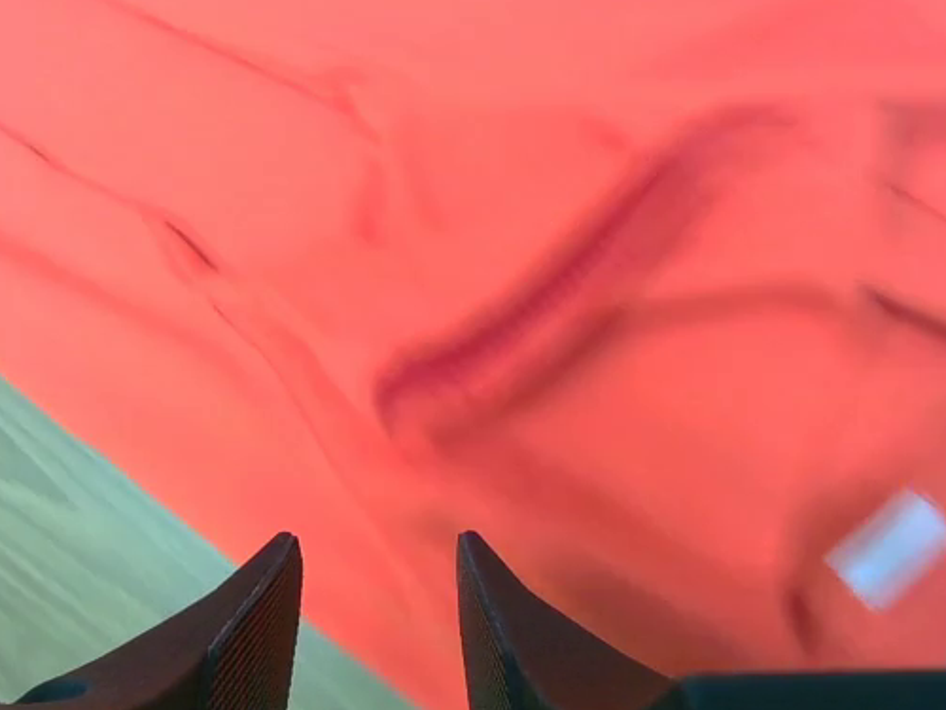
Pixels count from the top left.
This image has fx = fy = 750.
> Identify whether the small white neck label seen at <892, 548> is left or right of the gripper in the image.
right
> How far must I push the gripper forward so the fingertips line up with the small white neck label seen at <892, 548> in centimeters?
2.1 cm
